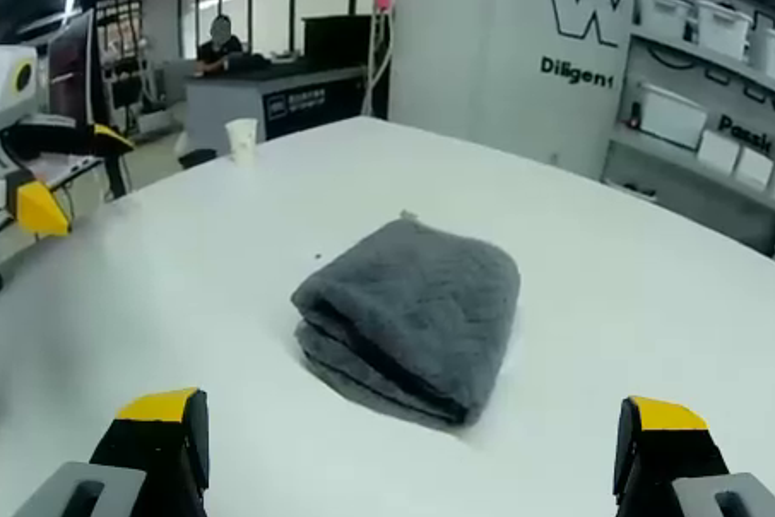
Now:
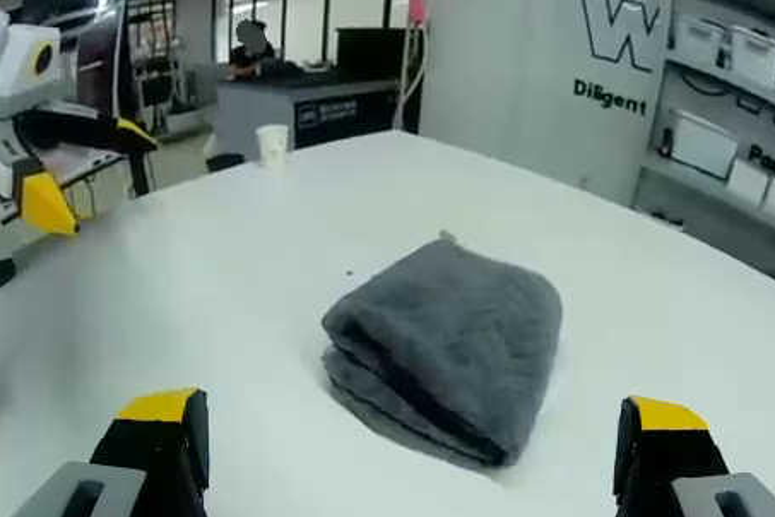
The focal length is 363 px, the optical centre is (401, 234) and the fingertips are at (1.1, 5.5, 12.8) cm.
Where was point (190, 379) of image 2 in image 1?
[180, 374]
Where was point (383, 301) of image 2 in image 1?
[347, 278]
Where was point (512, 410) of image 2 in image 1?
[470, 370]
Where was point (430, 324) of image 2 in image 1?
[390, 295]
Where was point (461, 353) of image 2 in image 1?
[420, 321]
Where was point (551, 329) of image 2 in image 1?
[508, 296]
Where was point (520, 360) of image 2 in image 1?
[475, 325]
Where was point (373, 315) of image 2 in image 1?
[338, 291]
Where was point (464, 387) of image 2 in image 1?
[423, 351]
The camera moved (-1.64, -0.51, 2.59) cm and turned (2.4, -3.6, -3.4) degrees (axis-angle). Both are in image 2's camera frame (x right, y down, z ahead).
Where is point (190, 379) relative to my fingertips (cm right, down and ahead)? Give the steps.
Match in image 1: (180, 374)
Lens distortion: too large to triangulate
Estimated depth ≈ 27.5 cm
Right of the camera ≈ -19.4 cm
Down from the camera ≈ 13.3 cm
Offset = (right, down, depth) - fingertips = (-19.4, 13.3, 27.5) - (1.1, 5.5, 12.8) = (-20.5, 7.8, 14.7) cm
Would closing now pinch that exact spot? no
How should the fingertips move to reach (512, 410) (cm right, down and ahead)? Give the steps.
Match in image 1: (470, 370)
Lens distortion: too large to triangulate
Estimated depth ≈ 23.0 cm
Right of the camera ≈ 8.0 cm
Down from the camera ≈ 12.6 cm
Offset = (right, down, depth) - fingertips = (8.0, 12.6, 23.0) - (1.1, 5.5, 12.8) = (6.9, 7.1, 10.2) cm
Would closing now pinch that exact spot? no
